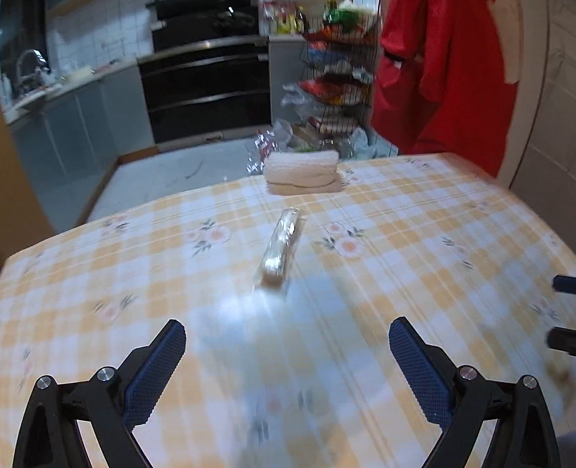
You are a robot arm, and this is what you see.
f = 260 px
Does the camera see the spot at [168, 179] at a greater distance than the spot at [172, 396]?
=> yep
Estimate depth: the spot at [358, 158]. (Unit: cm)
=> 126.7 centimeters
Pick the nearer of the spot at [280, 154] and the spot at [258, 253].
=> the spot at [258, 253]
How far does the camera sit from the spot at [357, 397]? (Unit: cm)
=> 18.6 centimeters
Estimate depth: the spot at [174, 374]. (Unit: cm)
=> 20.0 centimeters
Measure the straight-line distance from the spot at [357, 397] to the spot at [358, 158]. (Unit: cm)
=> 124.7 centimeters
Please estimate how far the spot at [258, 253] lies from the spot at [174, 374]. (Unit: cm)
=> 17.4 centimeters
